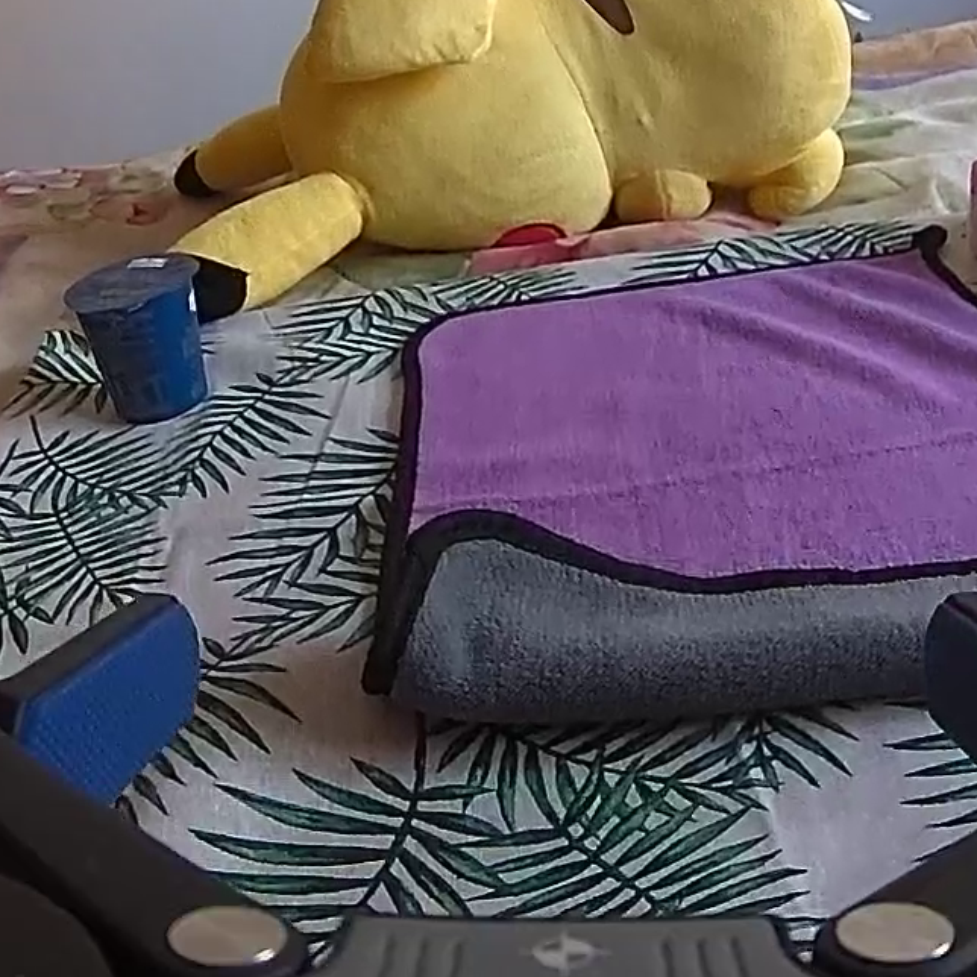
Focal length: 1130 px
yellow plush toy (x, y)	(x=560, y=81)
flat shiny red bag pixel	not found
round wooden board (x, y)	not in the image
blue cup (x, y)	(x=140, y=331)
